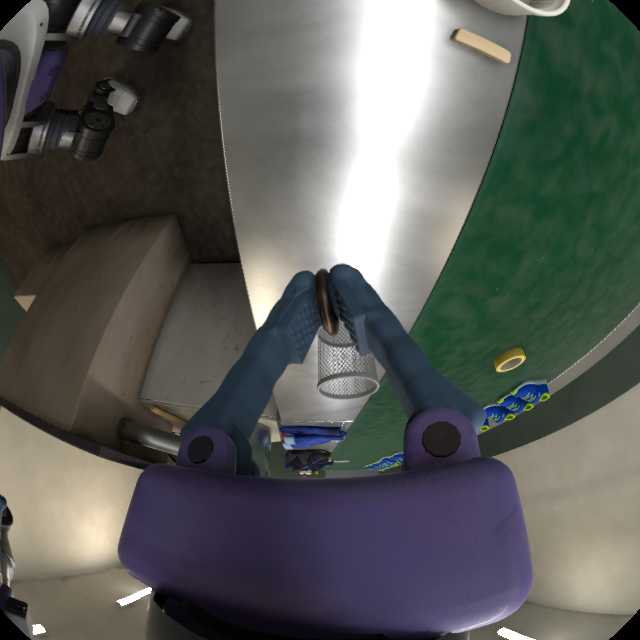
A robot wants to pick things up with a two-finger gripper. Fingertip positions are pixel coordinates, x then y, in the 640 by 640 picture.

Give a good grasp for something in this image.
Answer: [[475, 63], [481, 29]]

